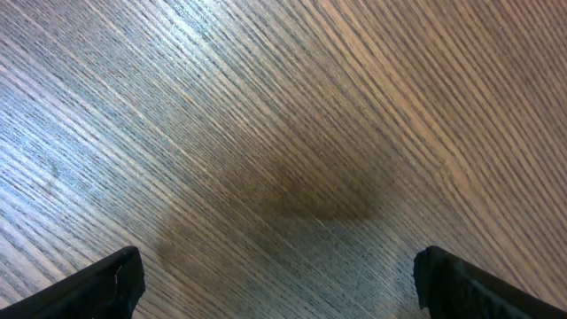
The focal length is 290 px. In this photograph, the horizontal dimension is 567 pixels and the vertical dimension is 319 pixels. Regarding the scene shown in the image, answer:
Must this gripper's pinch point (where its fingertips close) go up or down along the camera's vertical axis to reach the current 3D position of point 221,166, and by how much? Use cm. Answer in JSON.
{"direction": "up", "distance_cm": 3.2}

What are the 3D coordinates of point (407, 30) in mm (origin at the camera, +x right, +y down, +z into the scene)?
(45, -48, 105)

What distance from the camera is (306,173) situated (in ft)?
0.355

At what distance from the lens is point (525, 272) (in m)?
0.126

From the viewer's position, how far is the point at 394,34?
0.344 feet

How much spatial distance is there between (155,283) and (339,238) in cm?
7.3

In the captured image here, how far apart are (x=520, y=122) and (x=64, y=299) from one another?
16.0cm

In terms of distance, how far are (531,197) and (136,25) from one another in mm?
167

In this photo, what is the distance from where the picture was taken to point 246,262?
0.364 feet

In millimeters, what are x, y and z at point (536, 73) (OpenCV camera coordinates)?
(100, -35, 113)

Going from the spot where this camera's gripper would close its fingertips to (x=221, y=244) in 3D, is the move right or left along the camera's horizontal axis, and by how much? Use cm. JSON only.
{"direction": "left", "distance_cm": 2.3}

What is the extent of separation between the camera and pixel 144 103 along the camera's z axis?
0.098 meters

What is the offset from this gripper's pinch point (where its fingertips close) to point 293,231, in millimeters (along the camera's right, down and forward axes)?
(4, -6, 16)

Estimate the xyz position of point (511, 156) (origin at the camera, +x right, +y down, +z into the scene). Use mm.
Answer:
(93, -2, 117)

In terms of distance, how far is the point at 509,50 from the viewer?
4.35 inches

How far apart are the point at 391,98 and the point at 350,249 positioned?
61 mm

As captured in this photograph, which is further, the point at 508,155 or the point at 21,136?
the point at 508,155

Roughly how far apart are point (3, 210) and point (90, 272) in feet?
0.181

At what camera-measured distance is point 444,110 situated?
11.1 centimetres

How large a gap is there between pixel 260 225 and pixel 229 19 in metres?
0.074

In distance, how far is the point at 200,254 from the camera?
0.109 m

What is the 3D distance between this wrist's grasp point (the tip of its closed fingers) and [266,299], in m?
0.030

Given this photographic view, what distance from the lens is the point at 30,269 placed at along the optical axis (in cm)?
10.2
